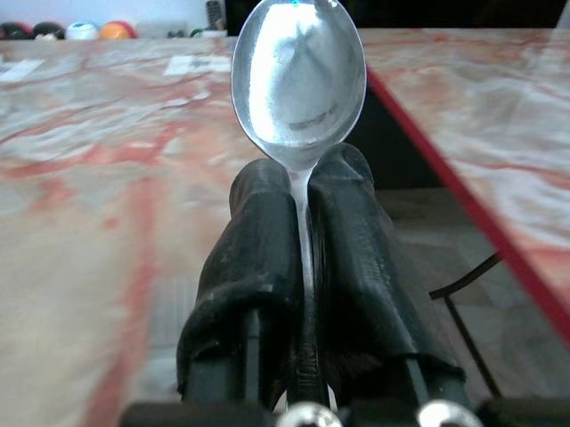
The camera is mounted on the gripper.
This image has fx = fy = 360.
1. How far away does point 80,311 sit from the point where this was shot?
193 millimeters.
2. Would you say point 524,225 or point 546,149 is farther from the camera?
Point 546,149.
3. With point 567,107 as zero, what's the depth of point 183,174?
-104 millimeters.
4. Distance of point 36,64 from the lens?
601 millimeters.
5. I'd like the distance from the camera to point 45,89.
493 millimeters.
